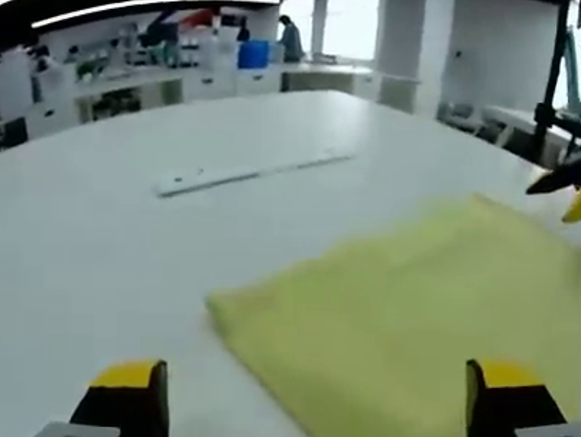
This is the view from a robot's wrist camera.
How much distance separates the camera from point (217,58)?
[A] 0.98 m
[B] 1.43 m
[C] 3.04 m
[D] 2.08 m
[D] 2.08 m
How far is point (217,58) away from point (270,426)?
[A] 1.66 m
[B] 2.43 m
[C] 1.13 m
[B] 2.43 m
Please tell me the depth of point (270,426) as seen from the camera.
[A] 0.12 m
[B] 0.21 m
[C] 0.35 m
[A] 0.12 m
What's the distance from my viewpoint to point (468,159)?
[A] 0.50 m
[B] 0.18 m
[C] 0.30 m
[A] 0.50 m
Is it point (191,52) or point (441,226) that's farther from the camera?
[A] point (441,226)
[B] point (191,52)
[B] point (191,52)
Guess how far point (142,32) is from the lens.
[A] 3.01 m
[B] 7.83 m
[C] 4.86 m
[C] 4.86 m
What's the camera's distance to point (179,49)?
[A] 2.50 m
[B] 4.67 m
[C] 1.33 m
[B] 4.67 m
